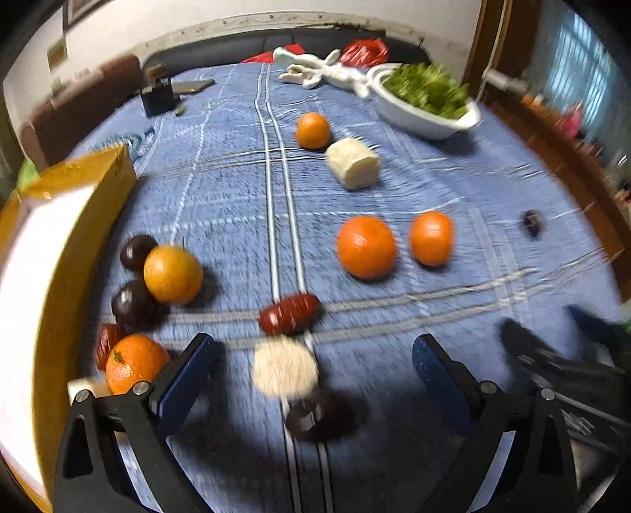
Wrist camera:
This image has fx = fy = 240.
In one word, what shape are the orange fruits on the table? Round
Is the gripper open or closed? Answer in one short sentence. The gripper is open.
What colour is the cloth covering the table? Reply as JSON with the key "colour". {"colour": "blue"}
Is the red date near <290, 314> more in the foreground than the dark fruit near <318, 414>? No
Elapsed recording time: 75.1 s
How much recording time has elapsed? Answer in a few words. 75.1 seconds
If I'm looking through this camera, how far away is the pale cut round near <285, 369>? A rough figure will do. 0.10m
What depth would a depth sensor at the camera report for the small orange near <134, 363>? A rough figure will do. 0.08m
How far off is the surface at <389, 92> from whoever took this picture? A rough figure will do. 0.22m
